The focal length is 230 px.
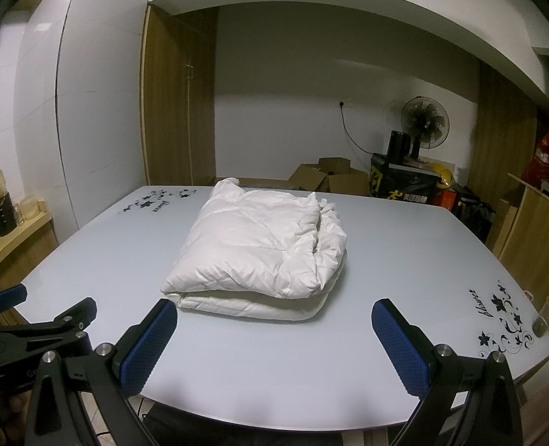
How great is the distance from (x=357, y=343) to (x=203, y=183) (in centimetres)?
172.9

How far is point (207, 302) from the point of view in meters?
0.332

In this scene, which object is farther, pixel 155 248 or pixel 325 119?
pixel 325 119

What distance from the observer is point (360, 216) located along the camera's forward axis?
2.350 feet

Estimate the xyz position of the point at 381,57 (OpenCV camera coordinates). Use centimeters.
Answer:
(92.1, -145.4, 145.2)

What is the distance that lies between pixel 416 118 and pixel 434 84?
59.8 centimetres

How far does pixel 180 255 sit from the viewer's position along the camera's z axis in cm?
38.0

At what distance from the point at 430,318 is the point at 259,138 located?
6.134ft

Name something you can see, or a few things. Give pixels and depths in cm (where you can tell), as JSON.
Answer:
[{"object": "folded white padded garment", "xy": [254, 249], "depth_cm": 33.7}, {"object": "small clear plastic cup", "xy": [548, 317]}]

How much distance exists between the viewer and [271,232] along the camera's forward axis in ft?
1.233

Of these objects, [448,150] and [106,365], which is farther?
[448,150]

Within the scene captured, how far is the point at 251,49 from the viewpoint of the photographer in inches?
60.77

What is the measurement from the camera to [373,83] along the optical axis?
1.583m

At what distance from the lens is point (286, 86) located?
5.524ft

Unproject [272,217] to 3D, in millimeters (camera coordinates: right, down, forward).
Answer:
(-3, -10, 406)

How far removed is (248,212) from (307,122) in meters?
1.647

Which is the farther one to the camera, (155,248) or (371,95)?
(371,95)

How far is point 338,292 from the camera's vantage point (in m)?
0.410
